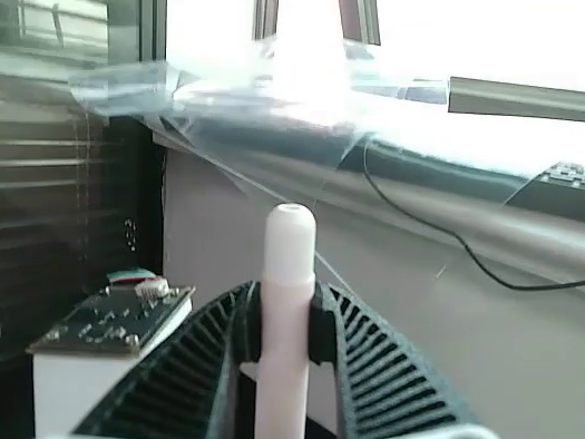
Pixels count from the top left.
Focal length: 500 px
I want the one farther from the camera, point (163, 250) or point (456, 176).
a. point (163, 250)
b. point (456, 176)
a

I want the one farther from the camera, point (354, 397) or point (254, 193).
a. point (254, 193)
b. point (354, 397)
a

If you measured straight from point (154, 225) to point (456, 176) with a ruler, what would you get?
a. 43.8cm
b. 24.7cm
a

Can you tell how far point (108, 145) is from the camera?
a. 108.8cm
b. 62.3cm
b

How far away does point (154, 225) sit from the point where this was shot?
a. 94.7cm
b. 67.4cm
b

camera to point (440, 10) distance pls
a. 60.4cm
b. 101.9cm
a

